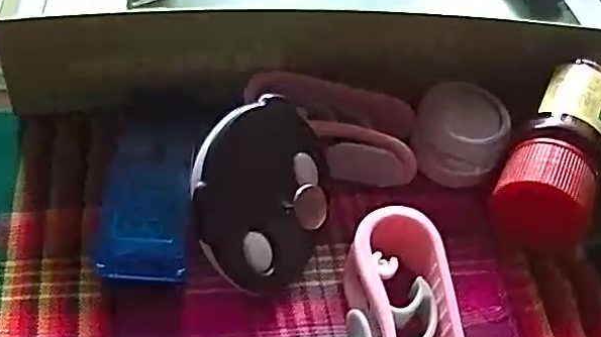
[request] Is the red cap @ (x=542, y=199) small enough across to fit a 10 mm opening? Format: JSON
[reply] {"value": false}
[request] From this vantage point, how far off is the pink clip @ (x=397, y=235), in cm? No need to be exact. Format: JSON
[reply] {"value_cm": 15}
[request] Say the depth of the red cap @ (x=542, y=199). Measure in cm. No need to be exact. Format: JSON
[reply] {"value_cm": 15}
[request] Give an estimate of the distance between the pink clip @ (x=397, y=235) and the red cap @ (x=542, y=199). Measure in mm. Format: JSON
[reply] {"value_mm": 39}
